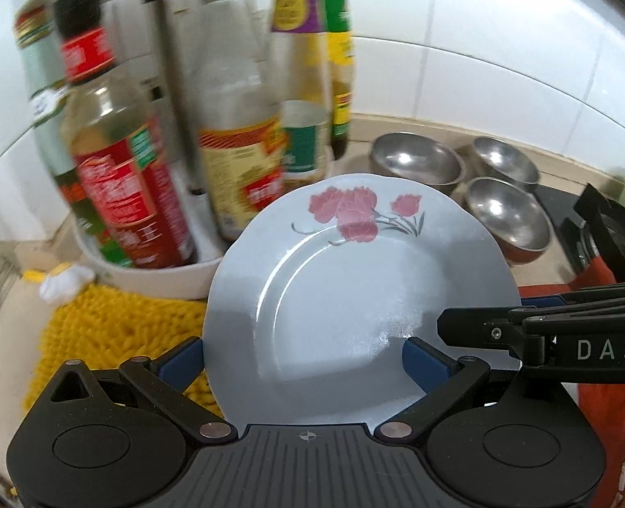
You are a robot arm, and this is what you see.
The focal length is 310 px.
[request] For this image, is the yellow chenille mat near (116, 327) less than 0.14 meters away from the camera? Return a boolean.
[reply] False
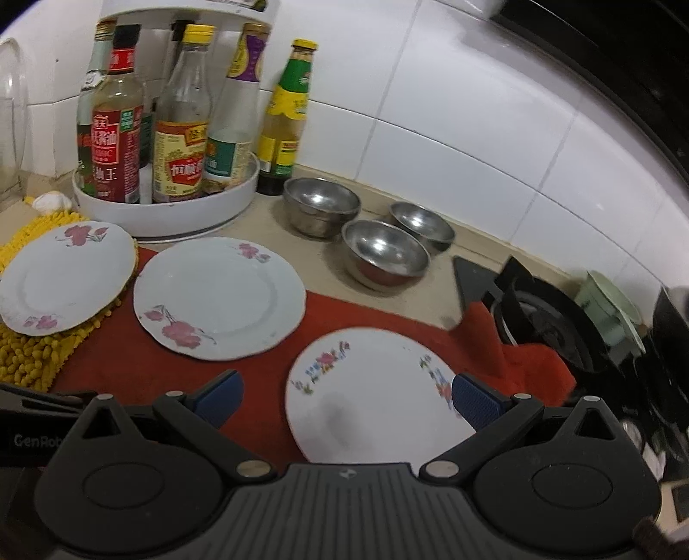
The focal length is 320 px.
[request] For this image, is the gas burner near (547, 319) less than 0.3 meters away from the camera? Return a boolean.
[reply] False
